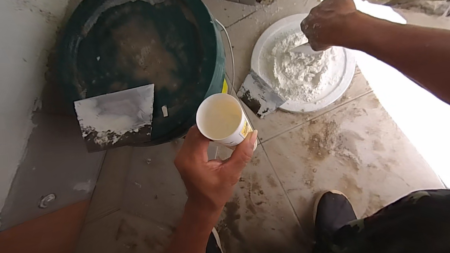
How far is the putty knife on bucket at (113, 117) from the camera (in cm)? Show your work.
Edge pixels: (76, 118), (153, 101)
Real size ≈ 13.6 cm
Size in pixels = √((153 - 76)² + (118 - 101)²) = 79 px
Focal length ≈ 190 px
Distance from the camera = focal length × real size / size in pixels = 190 × 13.6 / 79 = 32.7 cm
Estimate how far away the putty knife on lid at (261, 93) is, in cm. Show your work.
Edge pixels: (245, 76), (278, 107)
Real size ≈ 14.5 cm
Size in pixels = √((278 - 245)² + (107 - 76)²) = 45 px
Distance from the camera = focal length × real size / size in pixels = 190 × 14.5 / 45 = 61.2 cm
